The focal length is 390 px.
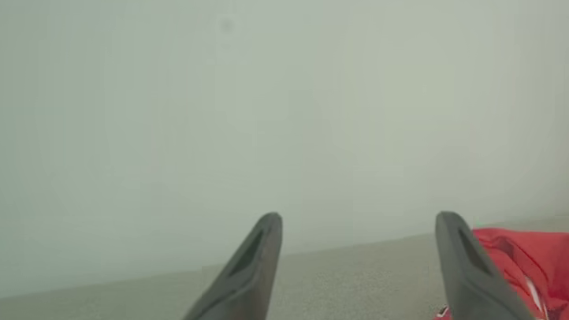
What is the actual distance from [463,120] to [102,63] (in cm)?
50.9

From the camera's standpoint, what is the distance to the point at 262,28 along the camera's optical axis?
1.715ft

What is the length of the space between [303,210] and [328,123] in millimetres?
137

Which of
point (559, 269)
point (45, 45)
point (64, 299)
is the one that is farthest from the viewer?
point (45, 45)

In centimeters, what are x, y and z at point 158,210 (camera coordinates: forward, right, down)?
(55.6, -17.1, 7.2)

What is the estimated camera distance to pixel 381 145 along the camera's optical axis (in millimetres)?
581

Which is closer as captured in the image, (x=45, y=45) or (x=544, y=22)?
(x=45, y=45)

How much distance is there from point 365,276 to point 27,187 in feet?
1.430

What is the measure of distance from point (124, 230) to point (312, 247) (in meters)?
0.269

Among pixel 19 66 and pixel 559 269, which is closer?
pixel 559 269

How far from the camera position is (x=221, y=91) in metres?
0.534

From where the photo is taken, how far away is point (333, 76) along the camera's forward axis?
549 millimetres

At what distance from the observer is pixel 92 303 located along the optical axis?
0.371 meters

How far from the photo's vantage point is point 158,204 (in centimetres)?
55.4

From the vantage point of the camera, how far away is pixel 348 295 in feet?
1.099

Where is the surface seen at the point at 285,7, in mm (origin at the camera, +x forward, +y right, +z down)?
(520, 5, -193)

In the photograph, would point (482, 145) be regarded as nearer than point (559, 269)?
No

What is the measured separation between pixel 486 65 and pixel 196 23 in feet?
1.396

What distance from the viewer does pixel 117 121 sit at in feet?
1.720

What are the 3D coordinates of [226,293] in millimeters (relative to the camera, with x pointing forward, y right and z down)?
(81, -12, 28)

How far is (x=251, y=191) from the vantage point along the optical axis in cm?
56.9

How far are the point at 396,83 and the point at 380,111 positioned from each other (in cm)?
4.7

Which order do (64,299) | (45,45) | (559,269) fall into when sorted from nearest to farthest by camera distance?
(559,269)
(64,299)
(45,45)
